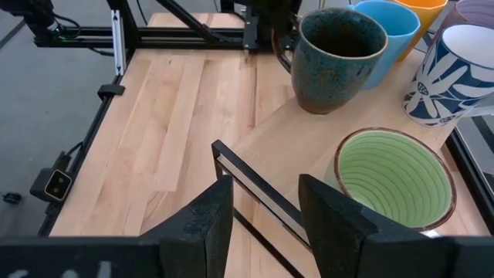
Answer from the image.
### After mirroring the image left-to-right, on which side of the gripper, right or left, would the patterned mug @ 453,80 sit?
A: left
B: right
A

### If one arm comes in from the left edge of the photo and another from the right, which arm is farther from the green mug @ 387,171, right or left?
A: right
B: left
B

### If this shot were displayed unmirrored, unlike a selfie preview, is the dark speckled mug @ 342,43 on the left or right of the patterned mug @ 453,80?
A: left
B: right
A

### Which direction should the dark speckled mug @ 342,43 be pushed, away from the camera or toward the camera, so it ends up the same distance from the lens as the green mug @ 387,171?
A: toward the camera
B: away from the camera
A

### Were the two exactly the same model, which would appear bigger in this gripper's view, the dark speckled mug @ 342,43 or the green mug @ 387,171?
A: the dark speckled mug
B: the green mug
B

